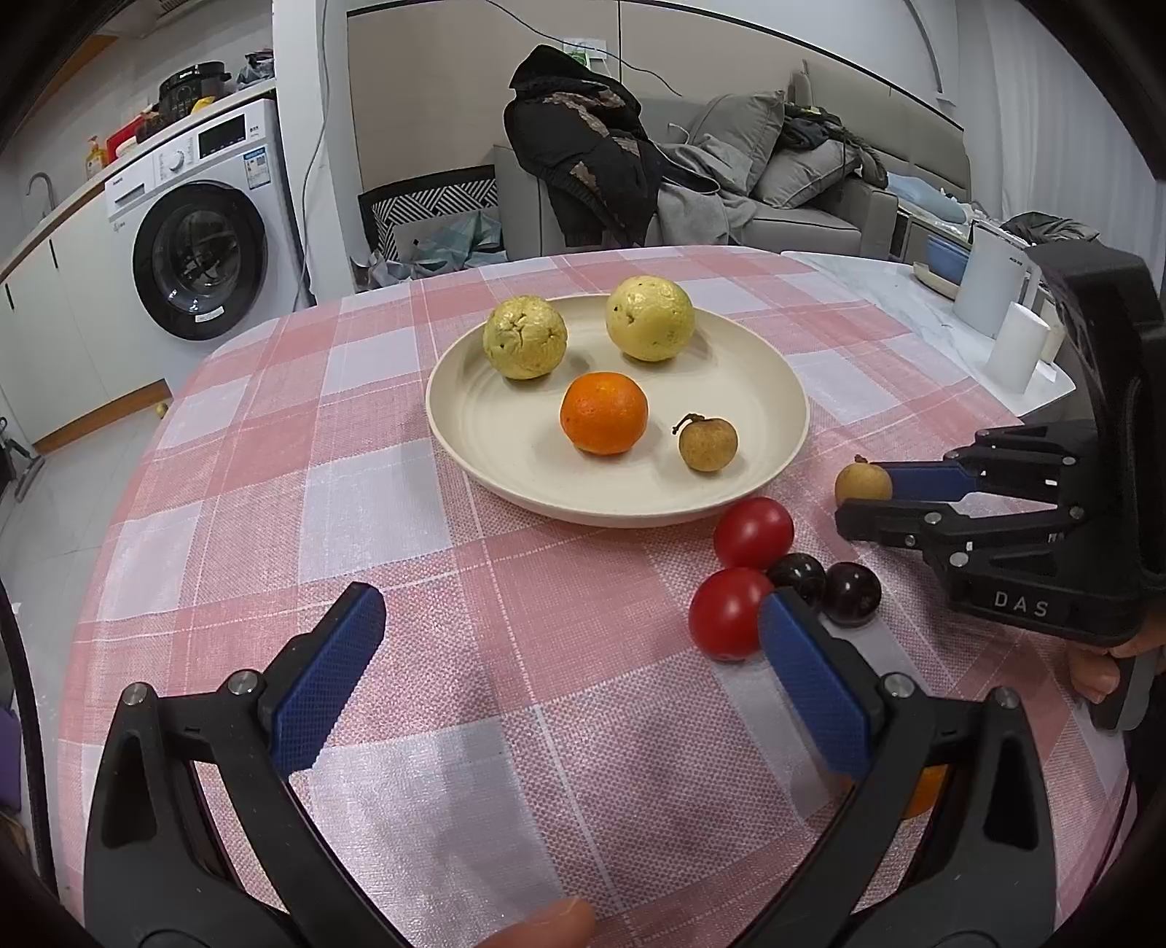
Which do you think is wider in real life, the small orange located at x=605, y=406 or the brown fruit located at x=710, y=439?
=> small orange
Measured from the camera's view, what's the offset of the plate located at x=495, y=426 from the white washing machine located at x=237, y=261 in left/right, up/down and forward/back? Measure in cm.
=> 96.6 to the right, then 57.5 down, then 72.9 back
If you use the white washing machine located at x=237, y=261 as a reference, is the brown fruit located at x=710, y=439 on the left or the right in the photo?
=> right
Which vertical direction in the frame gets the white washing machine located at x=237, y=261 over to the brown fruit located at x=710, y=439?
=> down
